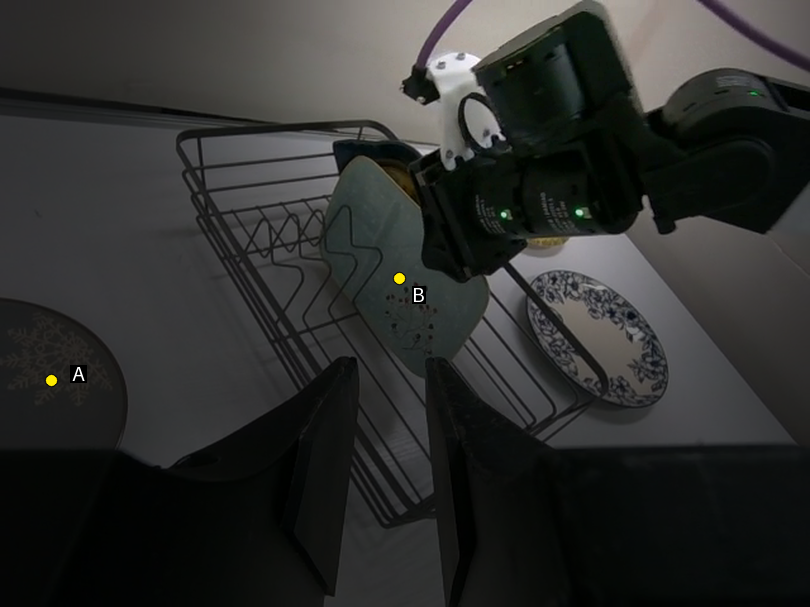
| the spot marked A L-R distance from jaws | Left 0.267 meters. |
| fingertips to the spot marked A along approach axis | 0.114 meters. |
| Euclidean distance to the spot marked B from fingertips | 0.326 meters. |
